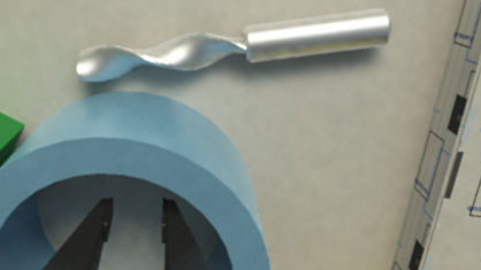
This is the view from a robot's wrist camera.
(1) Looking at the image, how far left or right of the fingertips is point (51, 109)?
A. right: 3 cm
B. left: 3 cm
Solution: B
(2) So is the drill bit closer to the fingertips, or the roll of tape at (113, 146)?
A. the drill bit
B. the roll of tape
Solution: B
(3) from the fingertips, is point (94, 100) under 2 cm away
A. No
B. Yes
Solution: A
